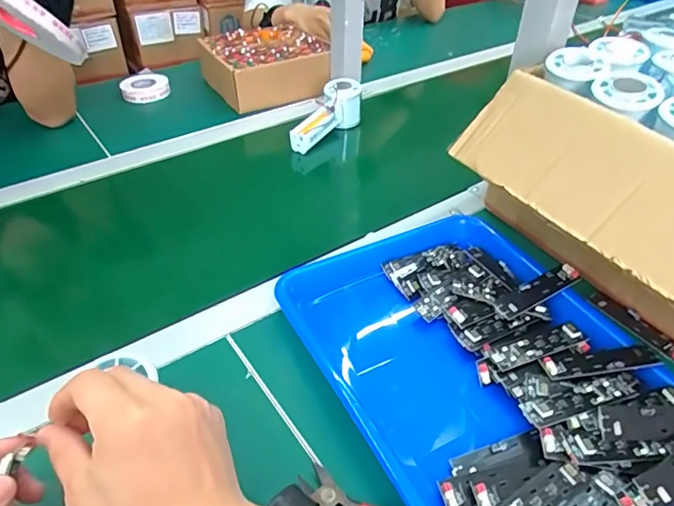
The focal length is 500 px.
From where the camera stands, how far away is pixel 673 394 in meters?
0.377

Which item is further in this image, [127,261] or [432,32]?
[432,32]

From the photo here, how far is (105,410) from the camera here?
0.258 m

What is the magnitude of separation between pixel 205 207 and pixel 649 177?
2.005ft

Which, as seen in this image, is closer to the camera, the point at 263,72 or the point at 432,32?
the point at 263,72

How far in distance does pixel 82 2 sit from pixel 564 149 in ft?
4.932

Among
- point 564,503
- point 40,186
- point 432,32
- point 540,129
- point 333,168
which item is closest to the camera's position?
point 564,503

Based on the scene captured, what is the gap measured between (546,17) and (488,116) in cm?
12.4

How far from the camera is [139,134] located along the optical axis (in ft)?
3.012

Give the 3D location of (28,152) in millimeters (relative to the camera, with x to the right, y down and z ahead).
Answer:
(-514, -168, 830)

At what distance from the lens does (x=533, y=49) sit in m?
0.537

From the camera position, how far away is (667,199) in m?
0.381

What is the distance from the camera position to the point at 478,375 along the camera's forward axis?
411mm

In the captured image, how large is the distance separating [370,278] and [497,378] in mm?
160

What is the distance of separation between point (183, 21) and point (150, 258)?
1.067 meters

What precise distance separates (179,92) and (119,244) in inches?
11.97

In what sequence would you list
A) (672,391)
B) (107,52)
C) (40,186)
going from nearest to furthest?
(672,391)
(40,186)
(107,52)

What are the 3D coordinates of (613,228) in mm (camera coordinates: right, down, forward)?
(219, -19, 393)

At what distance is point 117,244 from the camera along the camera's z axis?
31.45 inches

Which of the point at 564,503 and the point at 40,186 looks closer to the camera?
the point at 564,503

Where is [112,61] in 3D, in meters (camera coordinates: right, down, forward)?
(-0.686, -0.585, 1.517)

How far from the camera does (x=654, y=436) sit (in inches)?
14.18

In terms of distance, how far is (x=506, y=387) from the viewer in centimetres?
39.9
